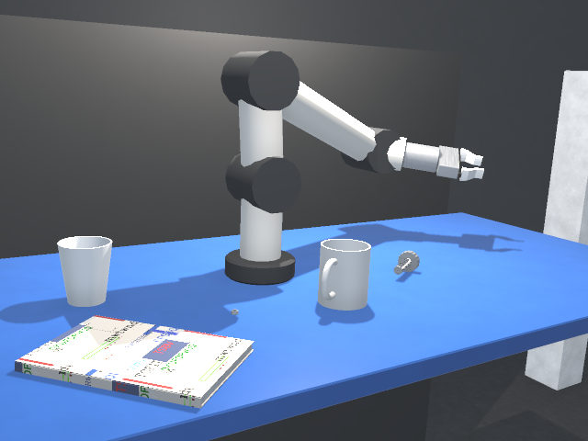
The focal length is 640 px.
Looking through the camera, the spot at 136,135 is about 130.5 centimetres away.
Looking through the camera, the book at 140,359 is about 74.3 centimetres away.
The camera depth at the spot at 46,277 is 105.8 centimetres.
The image puts the bolt at 407,262 at a depth of 115.6 centimetres.
The image puts the cup at 85,268 at a depth of 91.6 centimetres.
The distance from the mug at 344,274 to the book at 140,359 is 34.2 centimetres.
From the lens, the mug at 344,274 is about 95.7 centimetres away.
From where the picture was taken, the spot at 317,377 is about 74.6 centimetres away.
